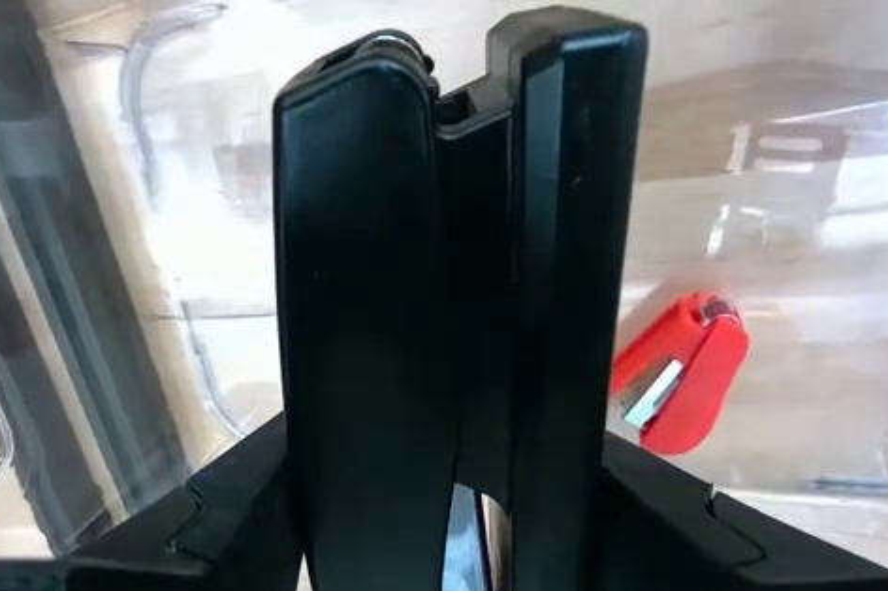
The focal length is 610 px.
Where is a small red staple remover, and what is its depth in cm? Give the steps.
Position in the image: (676, 366)
Opposite edges: (632, 422), (742, 322)
Size in pixels = √((742 − 632)² + (422 − 322)²) = 149 px
Actual size ≈ 3.5 cm
Depth = focal length × actual size / size in pixels = 610 × 3.5 / 149 = 14.3 cm
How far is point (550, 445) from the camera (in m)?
0.068
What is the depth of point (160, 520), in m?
0.066
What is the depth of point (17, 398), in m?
0.233
